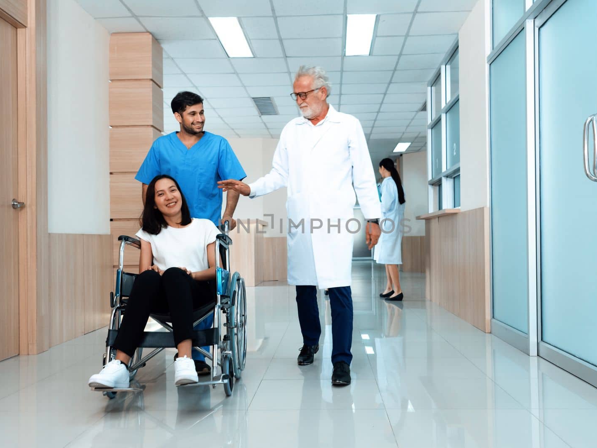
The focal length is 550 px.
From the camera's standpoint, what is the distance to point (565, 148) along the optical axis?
105 inches

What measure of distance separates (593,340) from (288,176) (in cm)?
162

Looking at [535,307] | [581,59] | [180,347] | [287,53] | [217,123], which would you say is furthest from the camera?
[217,123]

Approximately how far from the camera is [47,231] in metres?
3.59

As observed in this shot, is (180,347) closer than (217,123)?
Yes

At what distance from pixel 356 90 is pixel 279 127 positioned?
97.6 inches

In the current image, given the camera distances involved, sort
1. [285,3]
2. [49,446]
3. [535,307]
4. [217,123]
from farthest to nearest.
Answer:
[217,123], [285,3], [535,307], [49,446]

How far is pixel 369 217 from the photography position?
2.66 metres

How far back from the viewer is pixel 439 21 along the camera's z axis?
185 inches

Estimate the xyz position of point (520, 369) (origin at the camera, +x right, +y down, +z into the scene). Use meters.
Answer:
(1.11, 0.73, 2.72)

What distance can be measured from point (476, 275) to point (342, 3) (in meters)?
2.41

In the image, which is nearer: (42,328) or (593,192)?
(593,192)

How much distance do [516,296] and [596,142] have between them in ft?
4.55

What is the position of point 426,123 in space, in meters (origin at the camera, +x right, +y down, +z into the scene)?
(2.10, -1.66, 8.99)

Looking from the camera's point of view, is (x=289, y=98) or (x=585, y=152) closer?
(x=585, y=152)

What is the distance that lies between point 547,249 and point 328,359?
4.35 ft

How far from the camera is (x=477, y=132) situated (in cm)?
411

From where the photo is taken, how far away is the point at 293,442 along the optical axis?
1766mm

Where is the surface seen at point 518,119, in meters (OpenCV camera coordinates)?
(1.32, -0.63, 3.26)

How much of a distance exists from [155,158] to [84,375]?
44.8 inches

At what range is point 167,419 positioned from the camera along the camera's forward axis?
2028 millimetres

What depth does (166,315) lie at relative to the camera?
7.36 ft

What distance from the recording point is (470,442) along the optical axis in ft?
5.69
